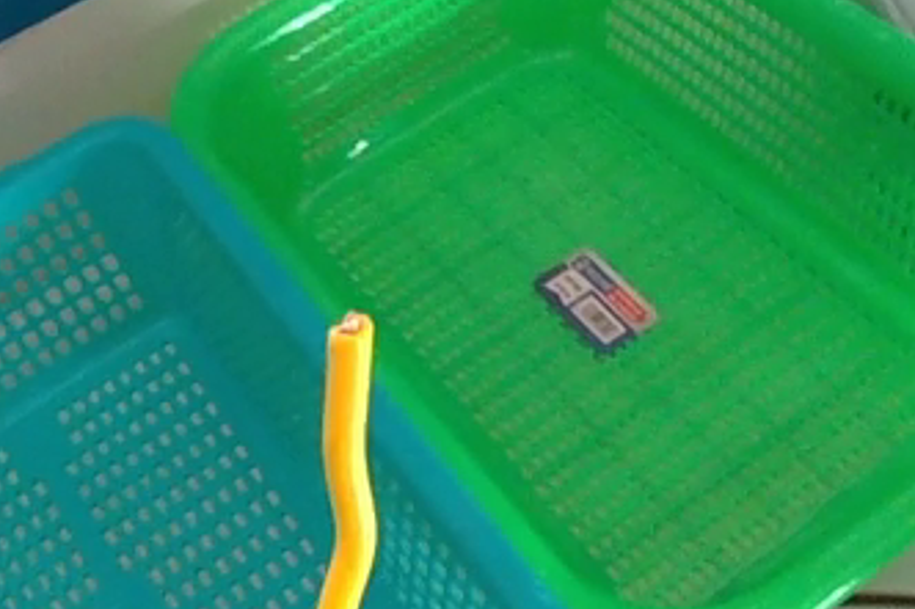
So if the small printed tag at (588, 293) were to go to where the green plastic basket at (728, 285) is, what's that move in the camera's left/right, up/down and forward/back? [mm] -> 63 mm to the right / 3 mm up / 11 mm back
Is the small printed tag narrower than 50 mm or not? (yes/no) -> yes
